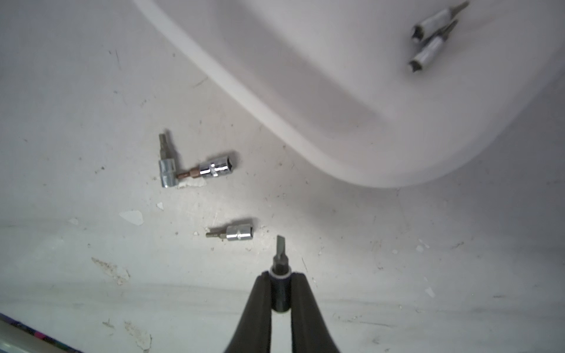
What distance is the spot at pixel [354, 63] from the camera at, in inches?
About 5.0 inches.
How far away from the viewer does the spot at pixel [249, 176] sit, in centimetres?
About 14.3 centimetres.
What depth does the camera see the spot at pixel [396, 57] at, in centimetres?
About 12.6 centimetres.
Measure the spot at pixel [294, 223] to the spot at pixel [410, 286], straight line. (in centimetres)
About 10.3 centimetres.
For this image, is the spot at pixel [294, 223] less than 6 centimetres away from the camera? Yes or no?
No.
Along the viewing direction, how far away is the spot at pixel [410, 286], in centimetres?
About 15.4 centimetres.
